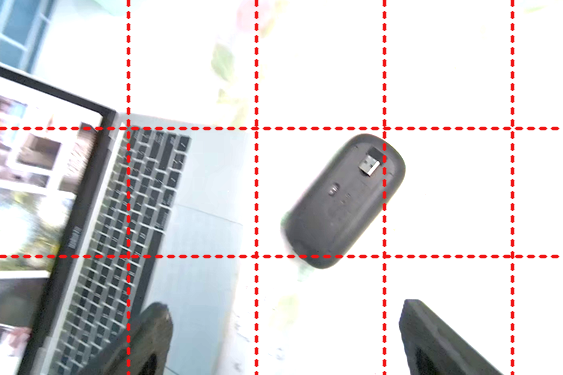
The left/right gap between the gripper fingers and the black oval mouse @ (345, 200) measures 48 mm right.
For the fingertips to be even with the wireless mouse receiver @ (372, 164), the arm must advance 123 mm.
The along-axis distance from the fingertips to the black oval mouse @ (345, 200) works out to 112 mm.
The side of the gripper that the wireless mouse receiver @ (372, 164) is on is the right.
